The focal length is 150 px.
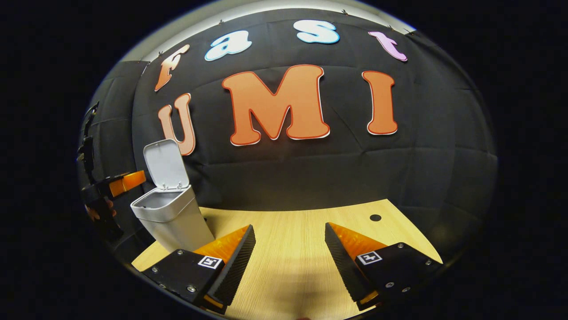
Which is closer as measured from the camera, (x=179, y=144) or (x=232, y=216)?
(x=179, y=144)

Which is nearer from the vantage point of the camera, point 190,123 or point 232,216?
point 190,123

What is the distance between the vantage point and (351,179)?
25.30 inches

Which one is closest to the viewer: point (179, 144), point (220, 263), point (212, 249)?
point (220, 263)

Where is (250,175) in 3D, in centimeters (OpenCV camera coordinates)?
(-16.3, 6.0, 65.7)

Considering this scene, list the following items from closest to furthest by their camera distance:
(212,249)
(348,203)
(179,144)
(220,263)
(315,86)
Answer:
1. (220,263)
2. (212,249)
3. (315,86)
4. (179,144)
5. (348,203)

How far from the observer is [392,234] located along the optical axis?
44.2 cm

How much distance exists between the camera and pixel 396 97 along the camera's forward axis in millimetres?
462

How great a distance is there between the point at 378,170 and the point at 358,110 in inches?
13.95

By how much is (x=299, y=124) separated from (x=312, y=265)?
632 mm

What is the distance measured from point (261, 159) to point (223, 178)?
0.780ft

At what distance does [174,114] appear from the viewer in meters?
0.534

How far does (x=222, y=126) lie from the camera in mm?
565

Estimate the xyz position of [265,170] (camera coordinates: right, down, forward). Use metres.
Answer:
(-0.087, 0.032, 0.643)

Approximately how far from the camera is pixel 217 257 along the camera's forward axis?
0.077 meters

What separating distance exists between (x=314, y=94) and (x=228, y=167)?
1.738 feet

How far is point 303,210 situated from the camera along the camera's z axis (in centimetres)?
74.8

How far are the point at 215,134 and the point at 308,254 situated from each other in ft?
2.304

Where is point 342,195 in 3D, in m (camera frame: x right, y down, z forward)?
(0.303, 0.184, 0.685)

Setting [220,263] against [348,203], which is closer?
[220,263]

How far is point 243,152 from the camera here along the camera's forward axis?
61.2cm

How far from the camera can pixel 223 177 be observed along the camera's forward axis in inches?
26.30

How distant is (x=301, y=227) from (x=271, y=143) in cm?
47.0
